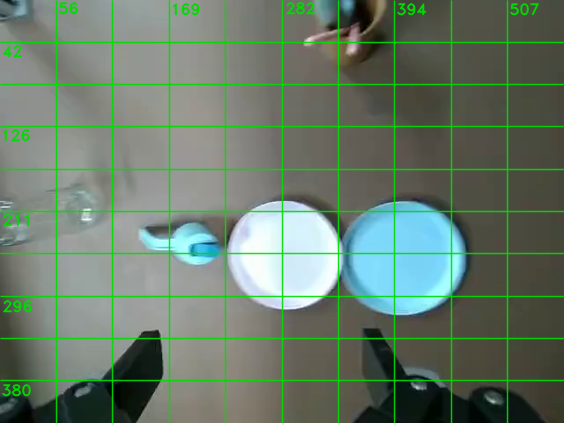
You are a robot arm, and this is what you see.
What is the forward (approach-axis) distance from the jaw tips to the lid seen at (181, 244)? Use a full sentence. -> For the fingertips to be even with the lid seen at (181, 244), the arm must advance 378mm.
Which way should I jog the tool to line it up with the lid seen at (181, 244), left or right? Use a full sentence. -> The lid seen at (181, 244) is positioned to the gripper's left.
